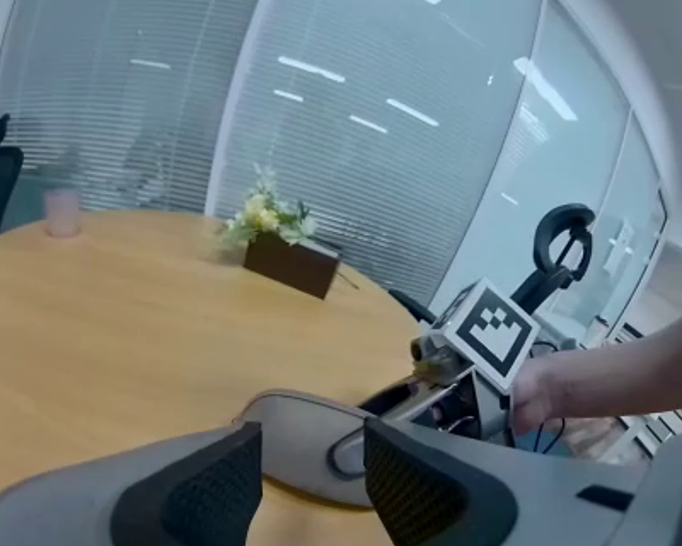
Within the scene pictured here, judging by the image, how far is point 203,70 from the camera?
0.662 metres

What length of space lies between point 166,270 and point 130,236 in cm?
18.8

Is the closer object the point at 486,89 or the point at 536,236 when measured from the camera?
the point at 536,236

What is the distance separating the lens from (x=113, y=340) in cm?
22.9

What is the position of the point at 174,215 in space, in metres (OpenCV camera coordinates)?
(-0.518, -0.191, 0.710)

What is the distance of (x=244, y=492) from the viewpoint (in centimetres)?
7.1

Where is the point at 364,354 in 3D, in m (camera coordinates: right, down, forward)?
(0.040, 0.133, 0.416)

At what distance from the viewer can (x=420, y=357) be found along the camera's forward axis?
23.7 cm

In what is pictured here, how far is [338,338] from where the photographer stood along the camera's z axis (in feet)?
1.412

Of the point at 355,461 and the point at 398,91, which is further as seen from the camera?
the point at 398,91

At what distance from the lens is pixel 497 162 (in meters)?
1.055

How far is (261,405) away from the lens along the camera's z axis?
190 millimetres

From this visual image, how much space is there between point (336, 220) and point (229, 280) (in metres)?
0.602

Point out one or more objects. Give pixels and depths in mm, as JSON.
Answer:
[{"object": "case", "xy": [297, 437], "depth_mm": 172}]

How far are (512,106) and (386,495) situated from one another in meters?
1.421

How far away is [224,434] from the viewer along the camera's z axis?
0.078 m

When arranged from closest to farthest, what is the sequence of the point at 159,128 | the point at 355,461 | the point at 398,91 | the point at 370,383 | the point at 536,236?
the point at 355,461, the point at 370,383, the point at 536,236, the point at 159,128, the point at 398,91

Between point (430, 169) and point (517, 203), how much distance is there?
536 millimetres
